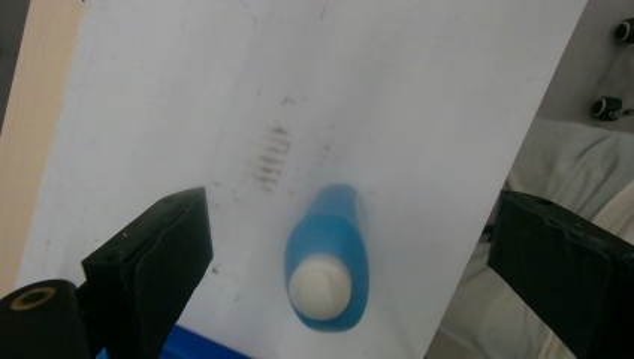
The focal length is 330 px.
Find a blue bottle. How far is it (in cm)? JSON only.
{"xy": [326, 278], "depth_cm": 16.5}
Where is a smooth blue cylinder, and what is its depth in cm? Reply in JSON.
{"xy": [326, 234], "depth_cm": 19.0}
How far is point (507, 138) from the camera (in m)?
0.326
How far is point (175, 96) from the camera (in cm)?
36.5
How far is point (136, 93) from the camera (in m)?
0.371
